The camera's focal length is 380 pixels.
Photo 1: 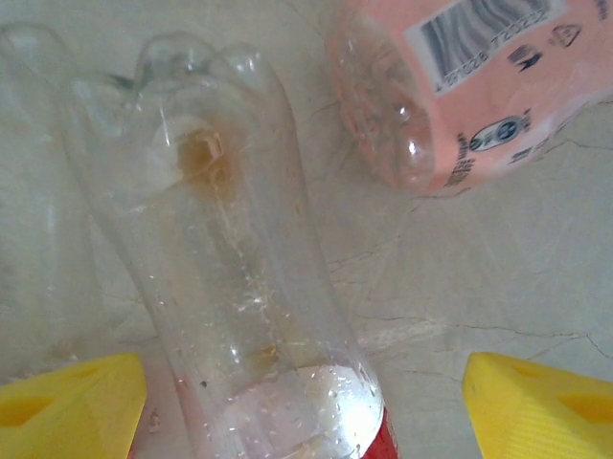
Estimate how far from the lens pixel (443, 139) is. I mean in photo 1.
8.6 centimeters
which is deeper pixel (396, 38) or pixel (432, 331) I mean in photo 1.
pixel (432, 331)
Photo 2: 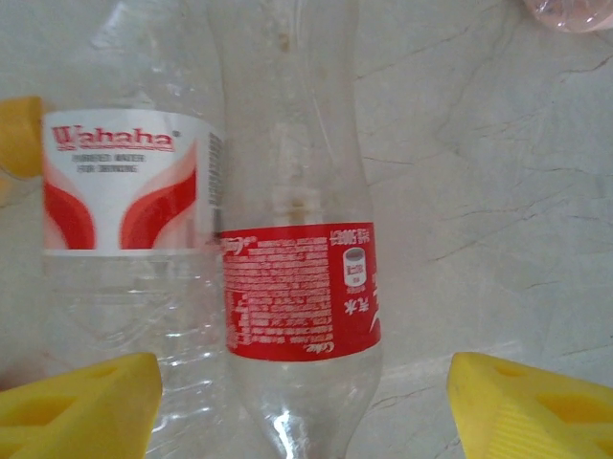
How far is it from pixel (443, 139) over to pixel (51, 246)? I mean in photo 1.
13.9 centimeters
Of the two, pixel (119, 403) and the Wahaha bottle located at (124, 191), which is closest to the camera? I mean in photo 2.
pixel (119, 403)
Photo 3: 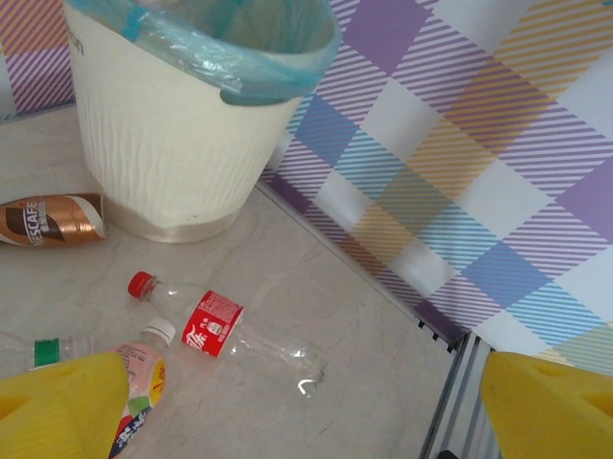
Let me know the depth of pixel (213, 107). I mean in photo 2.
18.6 centimeters
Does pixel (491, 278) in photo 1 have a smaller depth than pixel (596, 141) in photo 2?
yep
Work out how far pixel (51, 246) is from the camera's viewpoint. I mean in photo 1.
13.9 centimeters
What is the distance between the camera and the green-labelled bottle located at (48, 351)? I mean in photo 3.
33.7 centimeters
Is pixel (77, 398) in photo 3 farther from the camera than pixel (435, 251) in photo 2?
nope
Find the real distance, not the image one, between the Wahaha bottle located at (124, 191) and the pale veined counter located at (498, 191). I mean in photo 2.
17.1 centimeters
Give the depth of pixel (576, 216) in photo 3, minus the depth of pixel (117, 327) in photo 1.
32.0 centimeters
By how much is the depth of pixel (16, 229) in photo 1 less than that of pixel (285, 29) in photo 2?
5.0 centimeters
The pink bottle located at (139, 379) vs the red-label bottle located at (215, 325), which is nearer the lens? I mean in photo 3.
the pink bottle
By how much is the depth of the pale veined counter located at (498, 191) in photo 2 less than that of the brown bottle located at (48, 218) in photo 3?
21.4 centimeters
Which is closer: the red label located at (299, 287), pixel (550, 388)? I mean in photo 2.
pixel (550, 388)
